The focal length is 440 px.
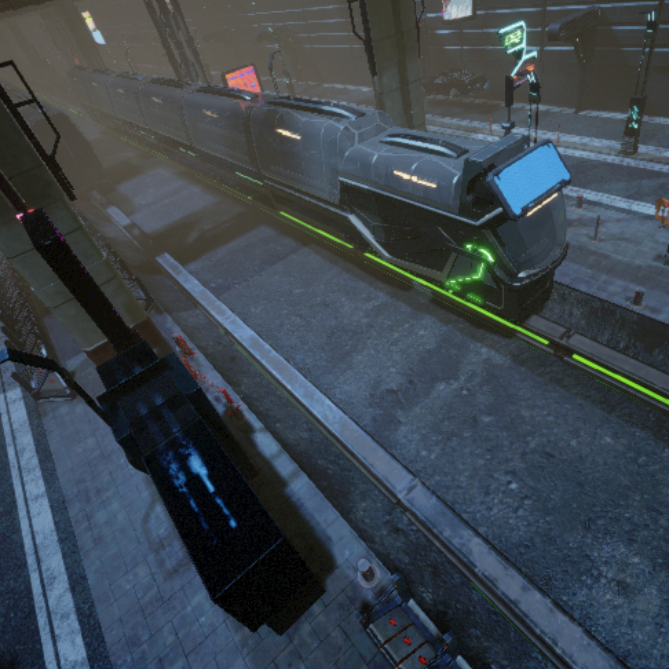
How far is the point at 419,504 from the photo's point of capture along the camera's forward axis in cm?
1012

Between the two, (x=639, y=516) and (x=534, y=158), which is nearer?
(x=639, y=516)

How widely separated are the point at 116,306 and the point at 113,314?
4.26 metres

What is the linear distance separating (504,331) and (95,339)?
1347 cm

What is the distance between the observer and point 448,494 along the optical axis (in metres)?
10.8

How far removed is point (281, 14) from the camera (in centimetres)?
4152

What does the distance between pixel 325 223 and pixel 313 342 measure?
563 cm

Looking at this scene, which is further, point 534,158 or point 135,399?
point 534,158

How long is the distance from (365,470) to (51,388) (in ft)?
36.2

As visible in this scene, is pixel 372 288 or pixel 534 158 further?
pixel 372 288

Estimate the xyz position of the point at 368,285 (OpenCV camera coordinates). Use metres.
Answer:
(1.48, -2.04, 18.12)

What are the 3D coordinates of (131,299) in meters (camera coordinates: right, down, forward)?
(-6.63, -1.19, 15.32)

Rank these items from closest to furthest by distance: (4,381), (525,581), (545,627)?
(545,627) < (525,581) < (4,381)

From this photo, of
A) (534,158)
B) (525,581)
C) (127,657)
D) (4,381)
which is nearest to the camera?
(525,581)

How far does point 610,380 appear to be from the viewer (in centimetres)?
1171

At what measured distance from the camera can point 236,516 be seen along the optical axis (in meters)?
6.47

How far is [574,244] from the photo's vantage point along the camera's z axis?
15105mm

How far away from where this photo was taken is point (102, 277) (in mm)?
14498

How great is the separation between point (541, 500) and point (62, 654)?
419 inches

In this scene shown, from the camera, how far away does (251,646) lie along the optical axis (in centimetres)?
867

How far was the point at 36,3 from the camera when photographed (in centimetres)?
2707

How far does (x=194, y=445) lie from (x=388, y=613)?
4.59 meters

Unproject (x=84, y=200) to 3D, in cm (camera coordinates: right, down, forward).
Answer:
(-1803, -987, 3397)
